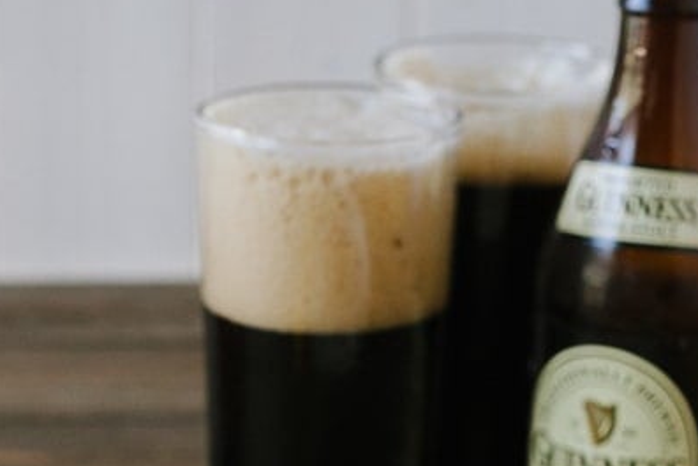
[INFO] length estimate for the glass rim seen at x=416, y=108: 3 inches
[INFO] depth of the pint glass of dark beer seen at x=494, y=274: 40 inches
[INFO] line length the pint glass of dark beer seen at x=494, y=274 to the brown glass bottle seen at x=644, y=334: 4 inches
